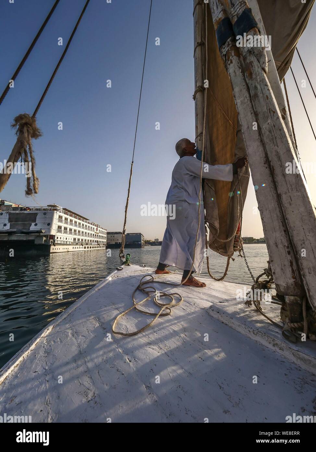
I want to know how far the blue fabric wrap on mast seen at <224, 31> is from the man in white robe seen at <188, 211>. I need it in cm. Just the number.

171.0

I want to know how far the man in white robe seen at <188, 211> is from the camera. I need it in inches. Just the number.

105.3

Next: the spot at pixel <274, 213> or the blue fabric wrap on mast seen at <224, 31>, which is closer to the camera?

spot at pixel <274, 213>

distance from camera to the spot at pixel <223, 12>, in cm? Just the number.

177.8

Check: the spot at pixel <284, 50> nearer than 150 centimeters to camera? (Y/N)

N

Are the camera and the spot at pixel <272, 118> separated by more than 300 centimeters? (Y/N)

N

